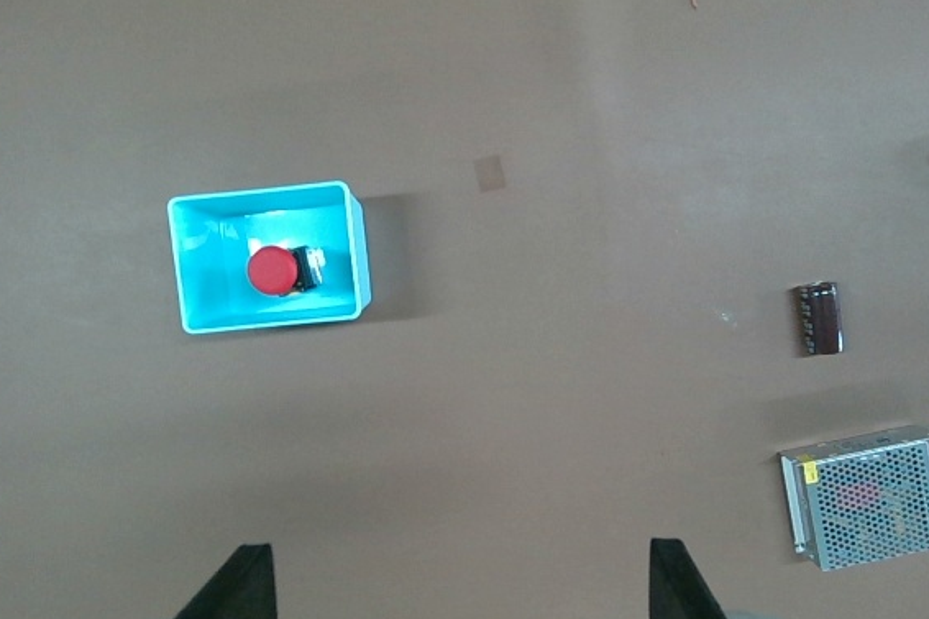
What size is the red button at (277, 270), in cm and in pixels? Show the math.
Physical size ≈ 3.8 cm
Opposite edges: (248, 270), (297, 270)
Size in pixels = 297 - 248 = 49 px
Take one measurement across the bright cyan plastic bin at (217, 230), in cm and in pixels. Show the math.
Physical size ≈ 15.0 cm
Opposite edges: (176, 267), (364, 248)
Size in pixels = √((364 - 176)² + (267 - 248)²) = 189 px
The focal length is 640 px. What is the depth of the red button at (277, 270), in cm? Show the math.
Distance = focal length × physical size / size in pixels = 640 × 3.8 / 49 = 49.6 cm
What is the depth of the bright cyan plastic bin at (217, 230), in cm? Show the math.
Distance = focal length × physical size / size in pixels = 640 × 15.0 / 189 = 50.8 cm
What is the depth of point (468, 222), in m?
0.567
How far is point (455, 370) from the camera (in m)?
0.577
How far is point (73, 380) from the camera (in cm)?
57.9
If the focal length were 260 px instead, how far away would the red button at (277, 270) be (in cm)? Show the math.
Distance = focal length × physical size / size in pixels = 260 × 3.8 / 49 = 20.2 cm
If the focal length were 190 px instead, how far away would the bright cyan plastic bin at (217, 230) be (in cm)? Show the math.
Distance = focal length × physical size / size in pixels = 190 × 15.0 / 189 = 15.1 cm
